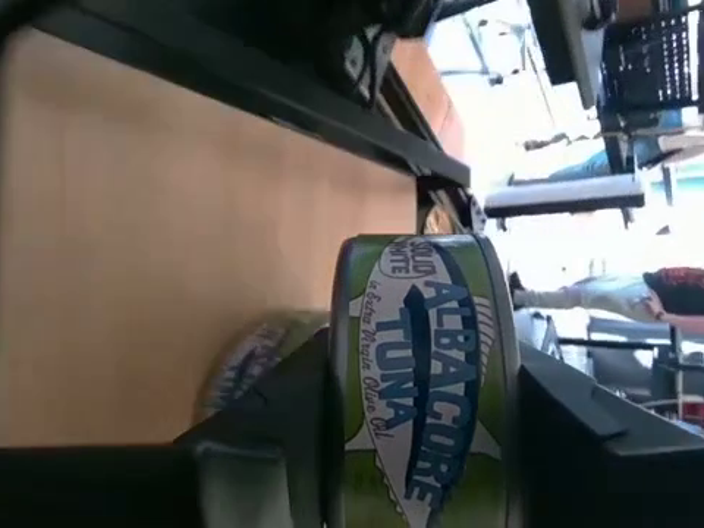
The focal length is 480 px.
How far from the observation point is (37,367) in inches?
4.70

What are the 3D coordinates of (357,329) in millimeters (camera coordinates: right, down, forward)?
(1, 12, 85)

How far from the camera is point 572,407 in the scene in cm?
6.6

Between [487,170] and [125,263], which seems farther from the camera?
[487,170]

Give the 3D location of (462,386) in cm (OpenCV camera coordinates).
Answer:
(1.9, 2.1, 8.0)

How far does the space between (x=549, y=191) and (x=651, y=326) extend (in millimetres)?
1011

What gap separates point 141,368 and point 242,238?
0.055 meters

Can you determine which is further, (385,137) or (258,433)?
(385,137)

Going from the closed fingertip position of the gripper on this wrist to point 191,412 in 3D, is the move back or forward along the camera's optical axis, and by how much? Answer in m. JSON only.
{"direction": "forward", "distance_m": 0.044}

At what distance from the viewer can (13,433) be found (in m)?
0.115

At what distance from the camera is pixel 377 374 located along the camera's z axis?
0.081 metres

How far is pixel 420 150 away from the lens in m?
0.222

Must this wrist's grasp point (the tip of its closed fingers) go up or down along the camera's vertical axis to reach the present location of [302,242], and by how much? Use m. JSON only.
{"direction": "up", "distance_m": 0.027}

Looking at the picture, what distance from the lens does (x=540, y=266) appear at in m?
3.622

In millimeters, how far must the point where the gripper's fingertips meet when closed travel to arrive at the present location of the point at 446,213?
475

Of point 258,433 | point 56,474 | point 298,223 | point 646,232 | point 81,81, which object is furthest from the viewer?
point 646,232

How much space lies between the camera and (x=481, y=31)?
299.6cm

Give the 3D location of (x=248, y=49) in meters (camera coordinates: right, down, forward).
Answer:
(-0.030, -0.063, 0.140)

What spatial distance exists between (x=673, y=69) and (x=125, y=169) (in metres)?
2.308

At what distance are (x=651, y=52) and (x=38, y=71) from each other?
2.265m

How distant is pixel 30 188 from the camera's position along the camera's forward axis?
0.394 feet

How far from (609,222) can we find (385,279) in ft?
12.933

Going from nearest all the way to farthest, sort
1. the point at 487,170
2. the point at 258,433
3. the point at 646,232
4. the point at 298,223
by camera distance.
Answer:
the point at 258,433 → the point at 298,223 → the point at 487,170 → the point at 646,232

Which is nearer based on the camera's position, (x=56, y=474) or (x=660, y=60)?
(x=56, y=474)

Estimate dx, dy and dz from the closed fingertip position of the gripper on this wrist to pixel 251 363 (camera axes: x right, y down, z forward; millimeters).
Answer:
(-46, 12, 39)

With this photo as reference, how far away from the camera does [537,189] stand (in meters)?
2.509

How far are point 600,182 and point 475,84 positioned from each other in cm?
103.9
